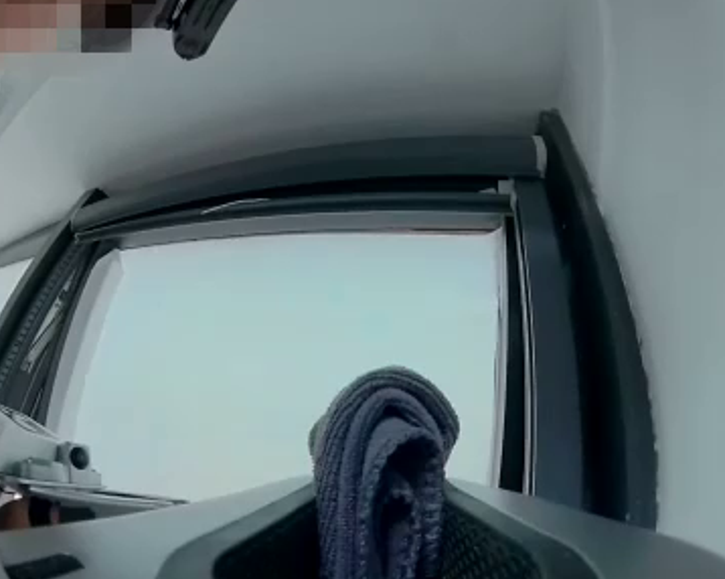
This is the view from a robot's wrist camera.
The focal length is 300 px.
Input: Distance from the surface at (x=325, y=90) to the cloth at pixel (x=381, y=505)? A rough figure will do. Say it as you would aloud.
Output: Forty-five centimetres.
Input: Figure out whether the surface at (x=523, y=86) or the cloth at pixel (x=381, y=505) is nearer the camera.
Output: The cloth at pixel (x=381, y=505).
Input: Compute the depth of the surface at (x=144, y=120) in camera coordinates. A rough figure will do. Say it as you would aloud.
Output: Forty-five centimetres.
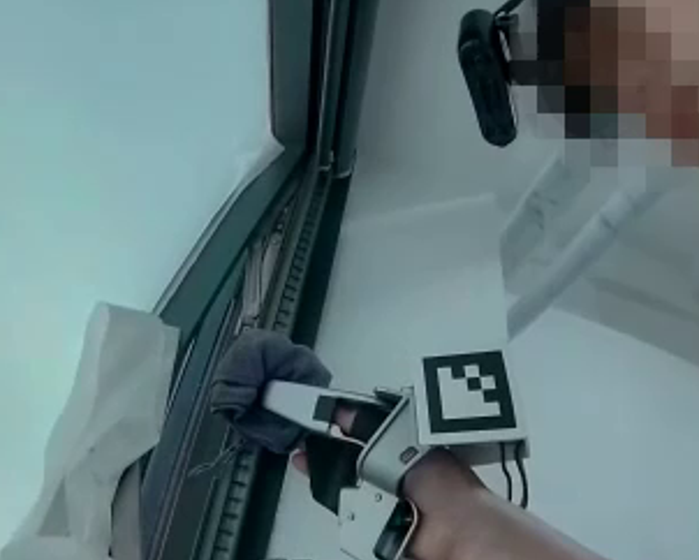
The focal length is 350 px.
Input: Distance from the cloth at pixel (x=258, y=369) to the surface at (x=12, y=255)? A rough figure will do. Say it as you would aloud.
Output: Nineteen centimetres.
Input: Figure out whether the surface at (x=433, y=102) or the surface at (x=126, y=100) is nearer the camera.
Output: The surface at (x=126, y=100).
Input: Compute the depth of the cloth at pixel (x=258, y=369) in camera coordinates. A rough figure will do. Say it as you would aloud.
Output: Twenty-six centimetres.
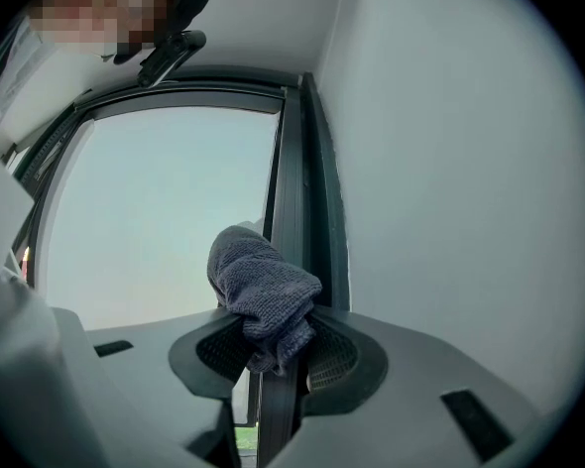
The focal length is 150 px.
Input: Distance from the surface at (x=171, y=276) to the bunched grey cloth at pixel (x=261, y=281)? A rough figure will do. Say it as you would aloud.
Output: Twenty-seven centimetres.
Input: Figure out whether the bunched grey cloth at pixel (x=261, y=281) or the surface at (x=311, y=136) is nearer the camera.
Output: The bunched grey cloth at pixel (x=261, y=281).
Input: Compute the depth of the surface at (x=192, y=115) in camera coordinates. A rough figure will do. Say it as you would aloud.
Output: Thirty-one centimetres.
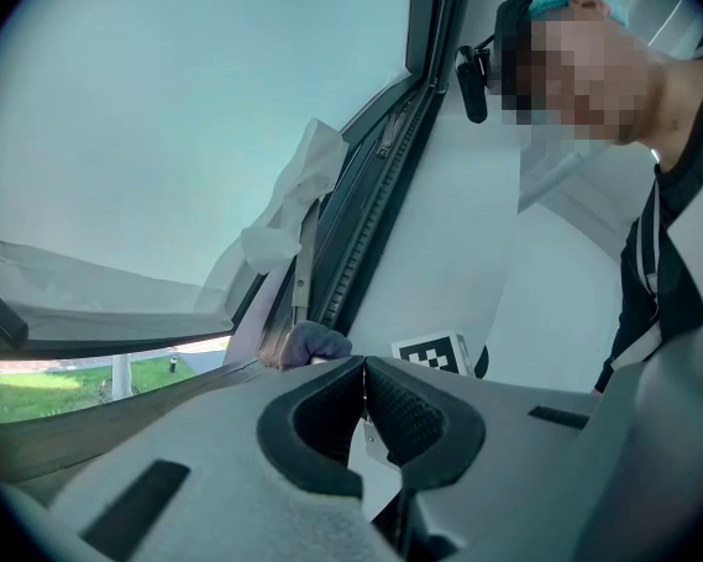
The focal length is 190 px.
Input: Distance from the surface at (x=407, y=272) to the surface at (x=487, y=234)? A rough figure will do. Say it as you would aloud.
Output: Nineteen centimetres.
Input: Figure out whether the surface at (x=232, y=156) or the surface at (x=370, y=242) is nearer the camera.
Output: The surface at (x=232, y=156).
Input: Compute the depth of the surface at (x=487, y=234) in camera coordinates. A rough figure will do. Say it as you would aloud.
Output: Thirty-two centimetres.
